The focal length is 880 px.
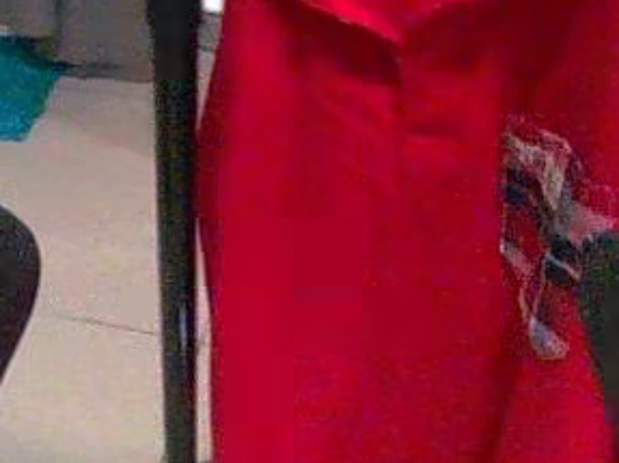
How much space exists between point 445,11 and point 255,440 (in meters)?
0.364

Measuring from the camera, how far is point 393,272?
1.626 feet

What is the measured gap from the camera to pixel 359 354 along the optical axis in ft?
1.801

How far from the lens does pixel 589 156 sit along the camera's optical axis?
1.168ft

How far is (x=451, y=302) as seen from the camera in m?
0.484

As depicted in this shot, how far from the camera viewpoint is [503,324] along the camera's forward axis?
18.52 inches

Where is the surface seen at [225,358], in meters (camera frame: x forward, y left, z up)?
(0.585, 0.056, -0.084)

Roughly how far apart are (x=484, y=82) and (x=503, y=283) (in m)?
0.109

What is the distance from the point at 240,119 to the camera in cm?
48.7

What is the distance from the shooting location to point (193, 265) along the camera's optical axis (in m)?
0.504

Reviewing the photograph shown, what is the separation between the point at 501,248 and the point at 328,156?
10.2cm

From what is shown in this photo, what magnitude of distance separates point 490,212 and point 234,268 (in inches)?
6.87

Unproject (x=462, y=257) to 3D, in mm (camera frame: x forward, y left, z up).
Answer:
(463, -78, -13)

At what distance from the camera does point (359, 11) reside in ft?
1.321

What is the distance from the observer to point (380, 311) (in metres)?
0.517

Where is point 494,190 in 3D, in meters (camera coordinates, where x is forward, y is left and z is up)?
(0.429, -0.088, 0.020)
